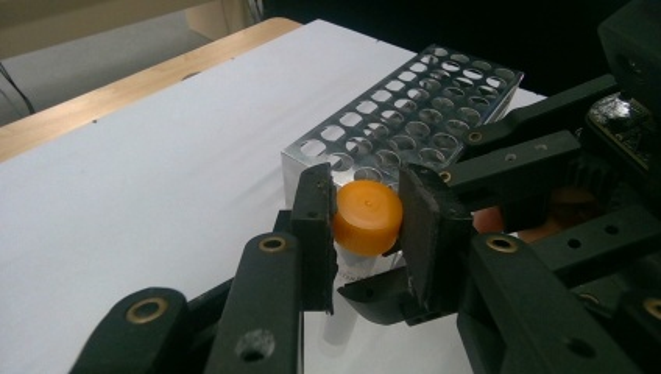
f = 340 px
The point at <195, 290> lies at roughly 9.6 in from the camera.
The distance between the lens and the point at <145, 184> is 12.3 in.
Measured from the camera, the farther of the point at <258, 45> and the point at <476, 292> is the point at <258, 45>.
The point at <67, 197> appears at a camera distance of 11.7 in.
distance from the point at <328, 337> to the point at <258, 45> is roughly 19.1 in
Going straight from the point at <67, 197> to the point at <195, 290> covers 6.3 in.
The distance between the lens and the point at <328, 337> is 8.9 in.
